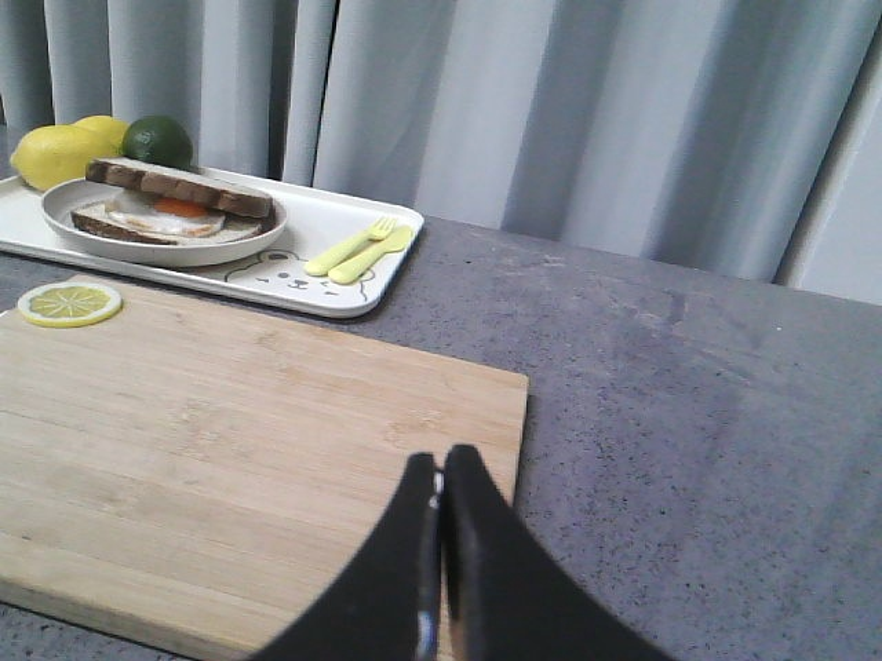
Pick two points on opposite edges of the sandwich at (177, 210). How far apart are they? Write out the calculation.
Real size ≈ 13.2 cm
Endpoints: (110, 196), (268, 230)
Size in the image = sqrt((268 - 110)^2 + (230 - 196)^2) = 162 px
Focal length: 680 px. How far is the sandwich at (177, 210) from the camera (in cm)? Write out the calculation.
Depth = focal length * real size / size in the image = 680 * 13.2 / 162 = 55.4 cm
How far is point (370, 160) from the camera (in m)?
0.790
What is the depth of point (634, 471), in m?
0.403
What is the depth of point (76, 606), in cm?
25.9
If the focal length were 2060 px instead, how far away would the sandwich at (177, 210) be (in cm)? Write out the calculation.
Depth = focal length * real size / size in the image = 2060 * 13.2 / 162 = 167.9 cm
